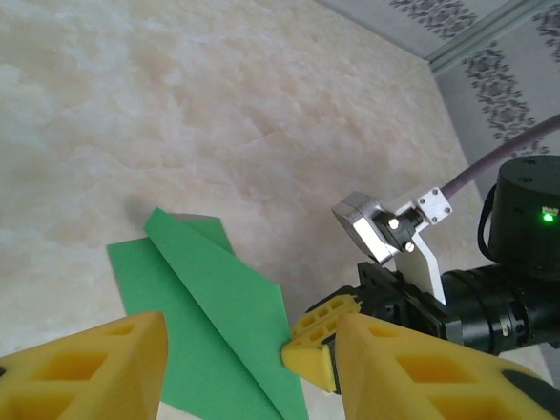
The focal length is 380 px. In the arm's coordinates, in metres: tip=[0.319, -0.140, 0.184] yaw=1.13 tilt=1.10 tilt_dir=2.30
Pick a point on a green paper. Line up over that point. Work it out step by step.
Green paper: pixel (238, 300)
Spot straight below the gripper: (71, 368)
Gap right in the image ≈ 0.087 m
Gap up in the image ≈ 0.045 m
Image right, in the arm's axes = (cos(yaw), sin(yaw)) = (cos(1.13), sin(1.13)) = (0.427, 0.904)
Image up, in the arm's axes = (-sin(yaw), cos(yaw)) = (-0.904, 0.427)
Move = gap right * image right + gap up * image up = 0.087 * (0.427, 0.904) + 0.045 * (-0.904, 0.427) = (-0.004, 0.098) m
Goal = tip + move = (0.319, -0.140) + (-0.004, 0.098) = (0.315, -0.042) m
Distance to move = sqrt((-0.004)^2 + 0.098^2) = 0.098 m
Already lined up (within 0.02 m)? 0.098 >= 0.02, so no
